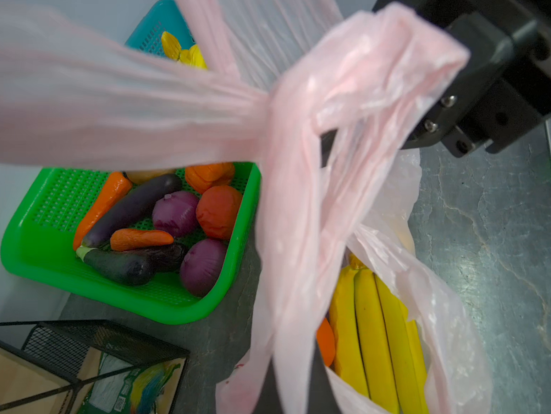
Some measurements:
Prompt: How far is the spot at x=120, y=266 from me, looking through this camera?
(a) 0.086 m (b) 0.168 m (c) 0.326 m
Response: c

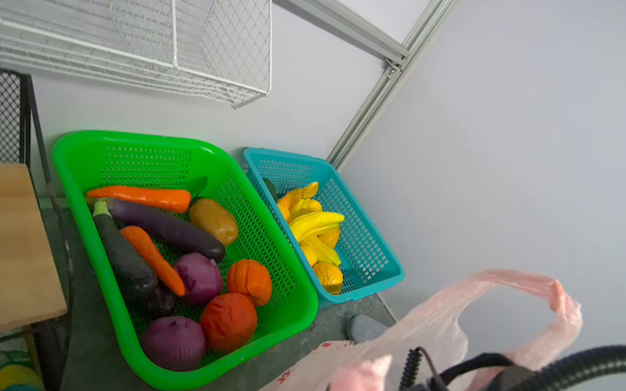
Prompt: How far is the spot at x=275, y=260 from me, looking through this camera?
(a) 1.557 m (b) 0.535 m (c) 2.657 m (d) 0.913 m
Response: b

